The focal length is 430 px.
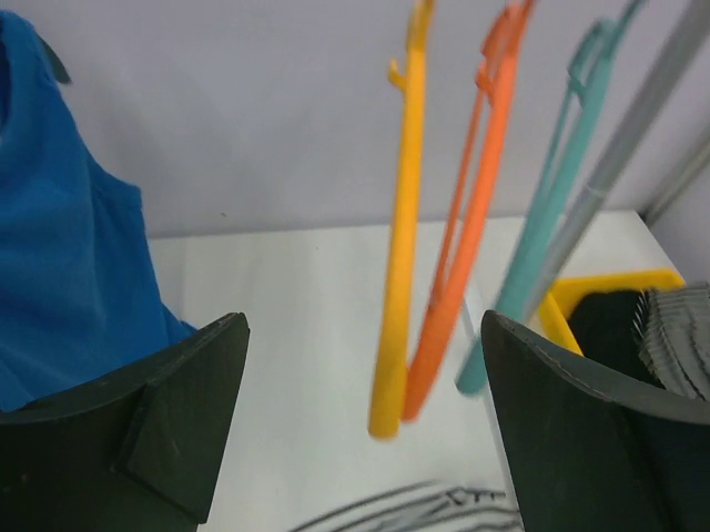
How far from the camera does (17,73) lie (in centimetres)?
31.4

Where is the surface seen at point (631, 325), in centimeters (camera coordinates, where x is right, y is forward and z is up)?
(41.3, 65.4, -8.9)

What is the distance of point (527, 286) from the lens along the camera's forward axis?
0.691 feet

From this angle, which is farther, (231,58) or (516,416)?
(231,58)

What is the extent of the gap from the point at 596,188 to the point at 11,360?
444mm

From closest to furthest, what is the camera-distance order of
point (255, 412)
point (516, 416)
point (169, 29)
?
point (516, 416)
point (169, 29)
point (255, 412)

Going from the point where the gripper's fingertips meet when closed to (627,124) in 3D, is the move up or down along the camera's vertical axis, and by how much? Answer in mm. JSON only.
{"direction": "up", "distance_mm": 120}

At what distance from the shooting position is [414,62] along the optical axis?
0.240 metres

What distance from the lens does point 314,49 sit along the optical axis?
0.546m

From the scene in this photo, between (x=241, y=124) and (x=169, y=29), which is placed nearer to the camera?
(x=169, y=29)

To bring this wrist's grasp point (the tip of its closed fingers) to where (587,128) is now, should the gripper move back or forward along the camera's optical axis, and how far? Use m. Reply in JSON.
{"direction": "forward", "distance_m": 0.083}

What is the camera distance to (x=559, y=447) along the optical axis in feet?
0.296

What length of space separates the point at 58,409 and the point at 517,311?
0.620ft

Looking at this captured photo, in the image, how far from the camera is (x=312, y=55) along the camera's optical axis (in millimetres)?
552

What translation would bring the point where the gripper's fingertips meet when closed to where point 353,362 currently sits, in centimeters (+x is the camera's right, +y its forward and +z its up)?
(-1.2, 49.7, -12.4)

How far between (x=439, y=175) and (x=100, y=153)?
20.85 inches

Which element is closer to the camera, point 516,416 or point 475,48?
point 516,416

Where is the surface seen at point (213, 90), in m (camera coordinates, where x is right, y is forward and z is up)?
(-0.195, 0.571, 0.234)

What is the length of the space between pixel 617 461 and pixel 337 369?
58.5 centimetres

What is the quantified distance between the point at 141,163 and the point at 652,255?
921 millimetres

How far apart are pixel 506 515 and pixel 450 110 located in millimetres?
552

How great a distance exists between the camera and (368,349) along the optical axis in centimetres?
66.1

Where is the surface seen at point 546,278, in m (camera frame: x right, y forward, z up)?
(0.194, 0.451, -0.013)

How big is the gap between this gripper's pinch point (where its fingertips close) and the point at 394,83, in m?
0.176

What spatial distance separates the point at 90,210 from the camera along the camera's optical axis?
36.6 centimetres

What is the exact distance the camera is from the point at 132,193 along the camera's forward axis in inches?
18.79

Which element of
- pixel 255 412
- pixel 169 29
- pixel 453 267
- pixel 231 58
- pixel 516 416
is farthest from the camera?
pixel 255 412
